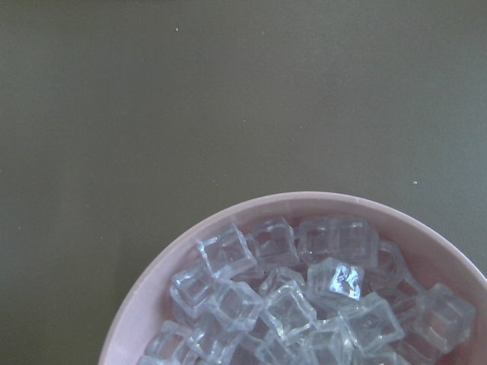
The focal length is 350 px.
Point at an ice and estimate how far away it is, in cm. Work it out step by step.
Position in the image: (227, 256)
Edges: (206, 264), (246, 244)
Size in the image = √((246 − 206)² + (264 − 244)²) = 45 px
True size ≈ 2.5 cm
Depth = focal length × true size / size in the image = 350 × 2.5 / 45 = 19.4 cm
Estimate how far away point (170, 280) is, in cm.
20.3
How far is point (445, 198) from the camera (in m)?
0.27
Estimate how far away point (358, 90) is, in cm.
28.2
